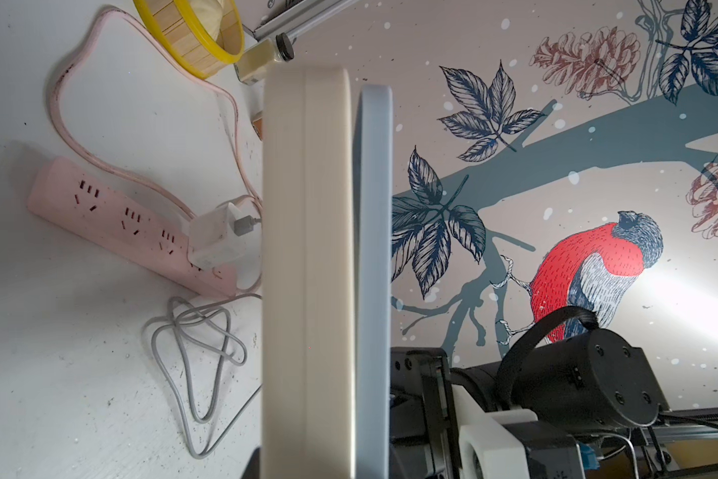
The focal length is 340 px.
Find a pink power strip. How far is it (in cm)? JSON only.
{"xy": [70, 197], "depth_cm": 27.2}
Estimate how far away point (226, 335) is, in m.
0.441
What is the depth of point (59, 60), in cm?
32.1
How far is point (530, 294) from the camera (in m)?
0.759
